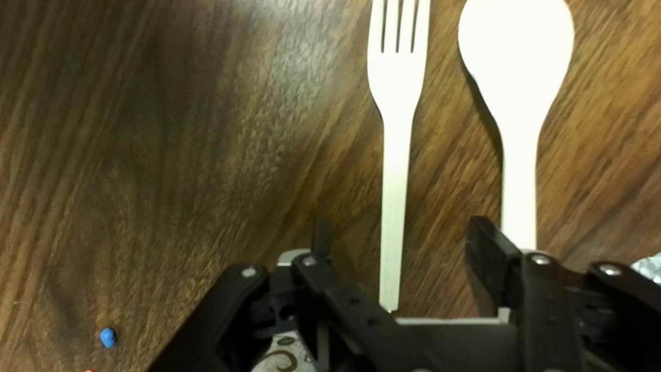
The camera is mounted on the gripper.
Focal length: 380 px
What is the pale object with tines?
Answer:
A fork
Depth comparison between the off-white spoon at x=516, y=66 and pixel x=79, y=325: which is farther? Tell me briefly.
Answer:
Pixel x=79, y=325, it's more distant.
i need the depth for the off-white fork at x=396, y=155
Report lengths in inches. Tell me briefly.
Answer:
The depth is 6.5 inches.
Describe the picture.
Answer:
A pale fork and spoon lie side by side on a brown wood-grain surface, with a black gripper at the bottom and a small blue object at the lower left.
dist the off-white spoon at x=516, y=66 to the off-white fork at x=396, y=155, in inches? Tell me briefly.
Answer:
Just about 2.4 inches.
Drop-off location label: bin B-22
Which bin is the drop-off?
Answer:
Bin B-22
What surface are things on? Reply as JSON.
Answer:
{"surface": "brown wood-grain surface"}
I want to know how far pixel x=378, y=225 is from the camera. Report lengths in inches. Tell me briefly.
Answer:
It's about 7.0 inches away.
